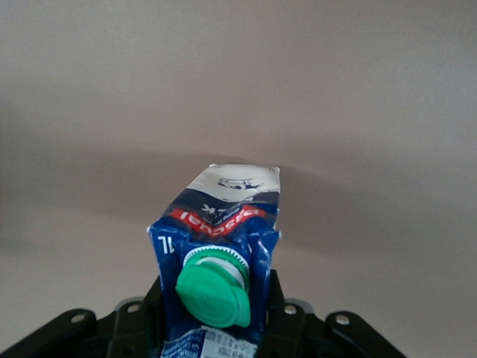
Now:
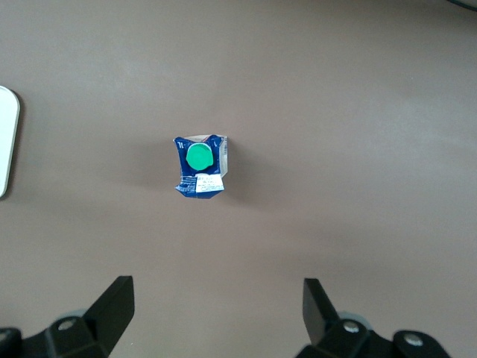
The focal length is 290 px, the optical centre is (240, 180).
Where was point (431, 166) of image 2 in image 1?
out of view
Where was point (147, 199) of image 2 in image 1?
hidden
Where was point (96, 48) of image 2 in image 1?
[78, 20]
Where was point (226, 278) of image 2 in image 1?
hidden
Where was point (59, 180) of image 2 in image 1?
[50, 224]
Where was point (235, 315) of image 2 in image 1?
out of view
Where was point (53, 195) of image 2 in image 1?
[43, 244]
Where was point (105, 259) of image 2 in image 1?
hidden
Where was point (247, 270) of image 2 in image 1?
hidden
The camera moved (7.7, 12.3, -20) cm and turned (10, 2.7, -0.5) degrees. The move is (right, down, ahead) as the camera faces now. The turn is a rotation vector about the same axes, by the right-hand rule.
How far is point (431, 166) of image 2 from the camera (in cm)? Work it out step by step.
Match in image 1: out of view, so can't triangulate
Depth ≈ 56.6 cm
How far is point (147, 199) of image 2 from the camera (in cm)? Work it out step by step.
Match in image 1: hidden, so can't triangulate
Depth ≈ 56.6 cm
